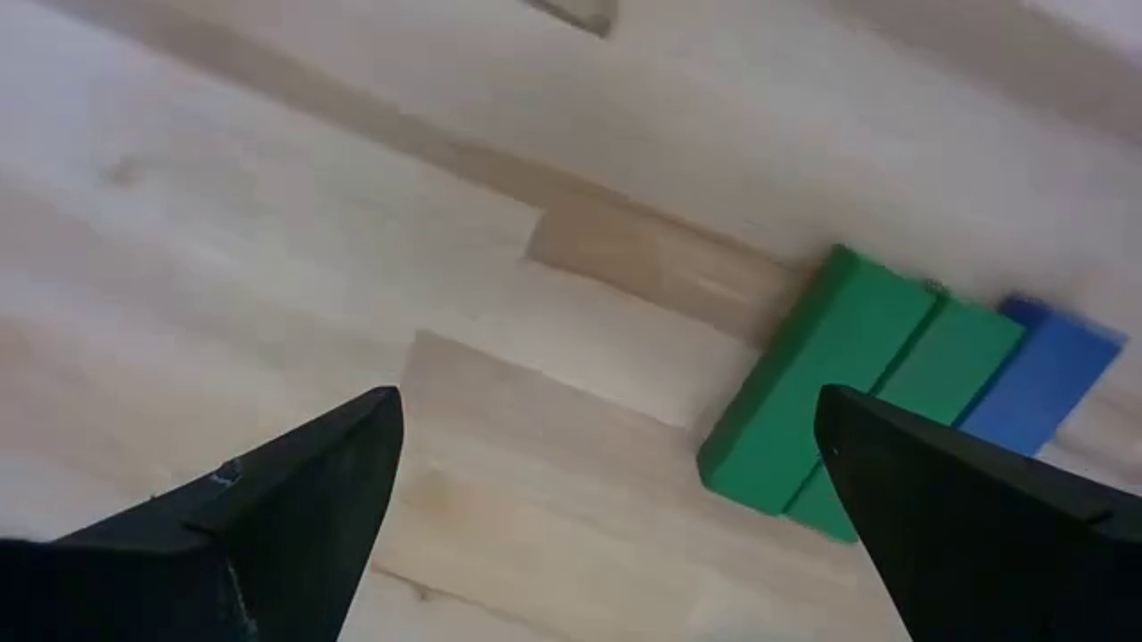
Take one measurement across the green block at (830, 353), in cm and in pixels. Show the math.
Actual span: about 7.3 cm
Endpoints: (732, 497), (887, 271)
Apparent span = sqrt((887 - 732)^2 + (497 - 271)^2) = 274 px
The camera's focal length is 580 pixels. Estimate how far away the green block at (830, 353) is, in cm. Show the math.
Distance = focal length * actual span / apparent span = 580 * 7.3 / 274 = 15.5 cm
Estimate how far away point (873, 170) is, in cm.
14.6
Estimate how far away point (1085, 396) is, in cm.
16.2
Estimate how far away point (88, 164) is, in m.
0.157
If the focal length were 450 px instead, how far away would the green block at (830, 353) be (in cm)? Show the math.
Distance = focal length * actual span / apparent span = 450 * 7.3 / 274 = 12.0 cm
